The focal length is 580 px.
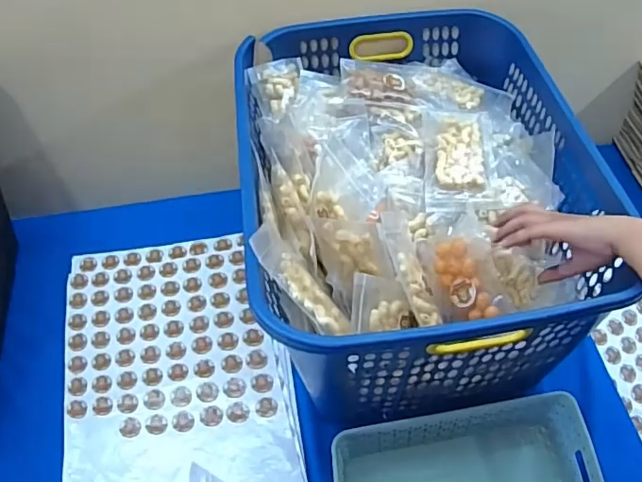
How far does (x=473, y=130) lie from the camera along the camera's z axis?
77.1 cm

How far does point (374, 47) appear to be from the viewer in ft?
2.85

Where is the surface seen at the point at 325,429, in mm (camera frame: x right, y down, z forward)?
(8, 257, 761)

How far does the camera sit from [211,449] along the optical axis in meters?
0.74

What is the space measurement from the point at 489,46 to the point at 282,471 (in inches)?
27.58

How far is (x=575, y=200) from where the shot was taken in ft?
2.37

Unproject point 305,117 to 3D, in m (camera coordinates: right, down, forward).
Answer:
(-0.022, -0.172, 0.799)

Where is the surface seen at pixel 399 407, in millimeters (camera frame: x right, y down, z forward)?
(101, 211, 707)

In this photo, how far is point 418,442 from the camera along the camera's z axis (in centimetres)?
72.6

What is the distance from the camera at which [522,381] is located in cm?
70.1

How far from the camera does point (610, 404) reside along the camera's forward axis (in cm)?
76.3

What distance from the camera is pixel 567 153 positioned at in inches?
28.42

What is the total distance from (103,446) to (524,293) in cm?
59.1

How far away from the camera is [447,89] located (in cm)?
84.0
